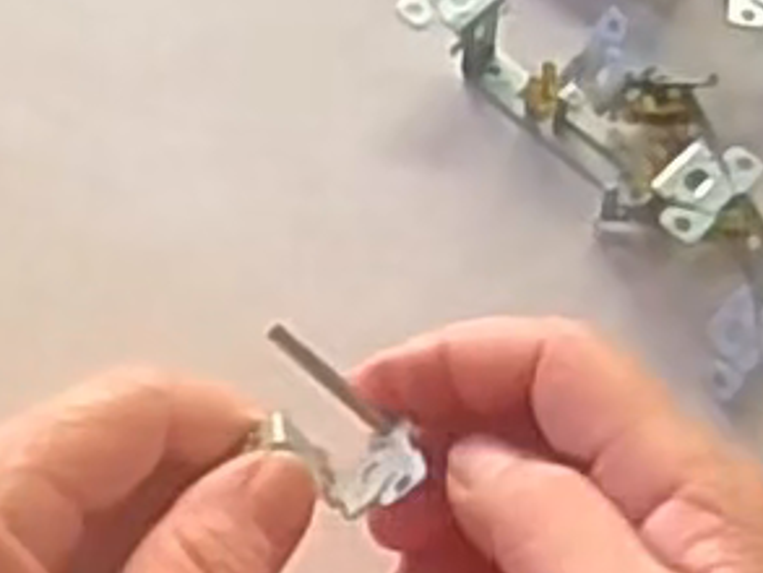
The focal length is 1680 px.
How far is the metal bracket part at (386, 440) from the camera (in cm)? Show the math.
Edges: (265, 334), (429, 466)
Real span ~ 4.4 cm
Span in the image = sqrt((429 - 265)**2 + (466 - 334)**2) = 211 px
Distance from the camera = focal length * real span / span in the image = 1680 * 4.4 / 211 = 35.0 cm
